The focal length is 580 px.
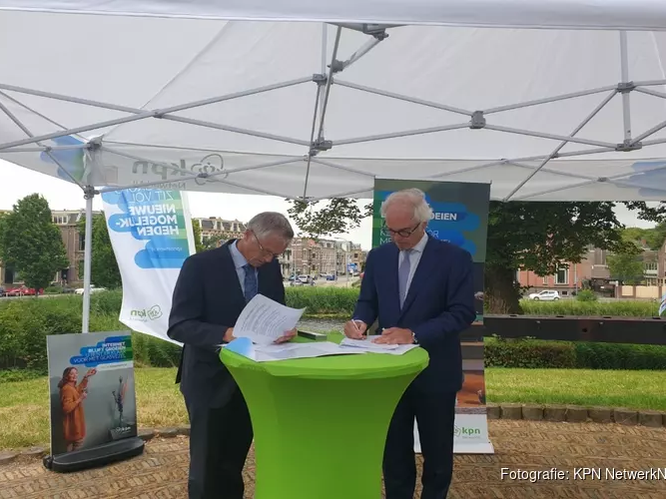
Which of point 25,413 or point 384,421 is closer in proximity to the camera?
point 384,421

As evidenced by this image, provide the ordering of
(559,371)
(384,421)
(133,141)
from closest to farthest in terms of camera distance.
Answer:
1. (384,421)
2. (133,141)
3. (559,371)

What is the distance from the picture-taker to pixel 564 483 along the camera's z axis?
3964 mm

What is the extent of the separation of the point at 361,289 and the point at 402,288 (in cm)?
22

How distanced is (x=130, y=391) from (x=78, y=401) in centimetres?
40

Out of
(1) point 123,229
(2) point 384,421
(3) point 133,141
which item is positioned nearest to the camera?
(2) point 384,421

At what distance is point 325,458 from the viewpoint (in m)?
1.74

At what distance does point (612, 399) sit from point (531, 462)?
2822 millimetres

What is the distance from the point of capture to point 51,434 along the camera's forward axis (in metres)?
3.91

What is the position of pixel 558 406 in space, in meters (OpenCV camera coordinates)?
(2.22, 1.55, 5.77)

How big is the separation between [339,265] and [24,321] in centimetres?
766

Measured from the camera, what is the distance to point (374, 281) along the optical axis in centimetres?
263

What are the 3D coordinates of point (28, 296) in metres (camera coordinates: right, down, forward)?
(-7.63, 1.19, 14.28)

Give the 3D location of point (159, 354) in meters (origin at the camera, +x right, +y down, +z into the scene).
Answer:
(-3.31, 2.00, 10.91)

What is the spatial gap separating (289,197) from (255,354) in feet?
11.6

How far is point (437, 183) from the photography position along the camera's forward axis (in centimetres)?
467

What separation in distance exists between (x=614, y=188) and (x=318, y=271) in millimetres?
12063

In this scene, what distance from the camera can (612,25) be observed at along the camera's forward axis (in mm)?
1525

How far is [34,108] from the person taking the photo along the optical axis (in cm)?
367

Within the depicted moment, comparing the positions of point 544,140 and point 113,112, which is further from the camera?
point 544,140

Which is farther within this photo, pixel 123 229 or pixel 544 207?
pixel 544 207

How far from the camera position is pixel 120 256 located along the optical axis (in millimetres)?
5904

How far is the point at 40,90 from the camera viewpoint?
346cm
